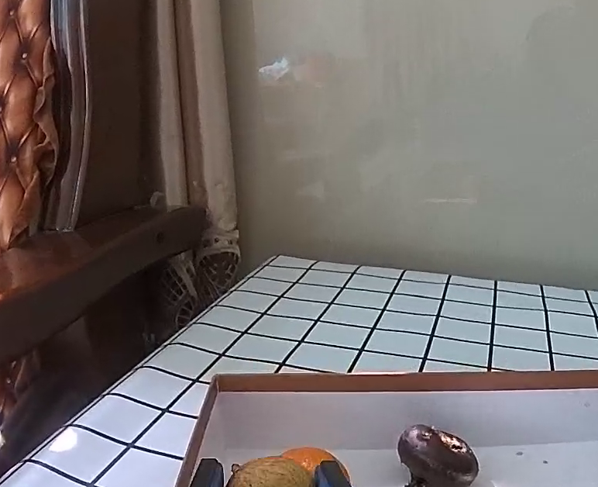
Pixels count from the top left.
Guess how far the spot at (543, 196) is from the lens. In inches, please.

Approx. 22 inches

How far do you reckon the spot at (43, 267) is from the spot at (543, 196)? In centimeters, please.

Approx. 47 centimeters

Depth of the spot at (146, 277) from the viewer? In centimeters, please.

Approx. 57 centimeters

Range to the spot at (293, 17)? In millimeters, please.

Approx. 598 millimeters

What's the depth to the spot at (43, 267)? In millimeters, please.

Approx. 402 millimeters

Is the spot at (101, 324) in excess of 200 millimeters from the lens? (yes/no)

Yes

